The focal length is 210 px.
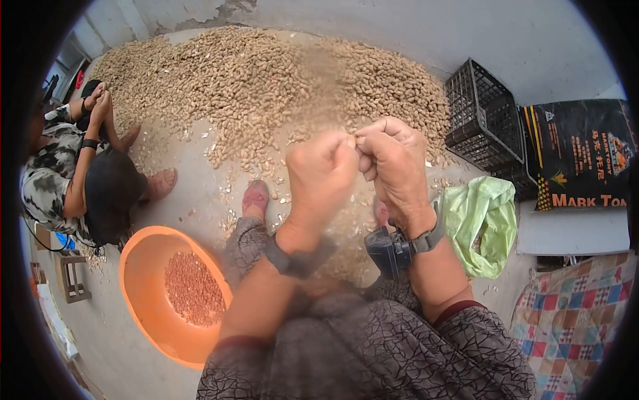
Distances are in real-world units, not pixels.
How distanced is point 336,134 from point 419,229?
137 millimetres

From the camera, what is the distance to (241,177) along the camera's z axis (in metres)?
0.682

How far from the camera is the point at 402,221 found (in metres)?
0.212

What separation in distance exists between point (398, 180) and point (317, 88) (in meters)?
0.685

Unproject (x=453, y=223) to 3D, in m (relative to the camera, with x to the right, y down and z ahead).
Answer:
(0.404, 0.069, 0.600)

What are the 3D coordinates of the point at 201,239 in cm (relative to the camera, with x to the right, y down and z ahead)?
(-49.0, 13.5, 64.6)

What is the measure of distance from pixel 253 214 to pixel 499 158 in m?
1.044

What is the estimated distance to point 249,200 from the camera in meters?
0.624

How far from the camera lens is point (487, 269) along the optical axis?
562 mm

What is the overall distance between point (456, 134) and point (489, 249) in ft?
1.675

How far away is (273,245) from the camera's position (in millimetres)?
212

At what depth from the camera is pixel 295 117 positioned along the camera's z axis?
73.2 centimetres

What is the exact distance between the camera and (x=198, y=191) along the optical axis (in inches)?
25.60

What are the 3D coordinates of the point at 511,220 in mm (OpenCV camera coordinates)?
(722, 68, 589)

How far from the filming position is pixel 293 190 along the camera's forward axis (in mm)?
199

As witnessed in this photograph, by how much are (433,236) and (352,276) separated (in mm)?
505

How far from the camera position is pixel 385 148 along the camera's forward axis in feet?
0.594
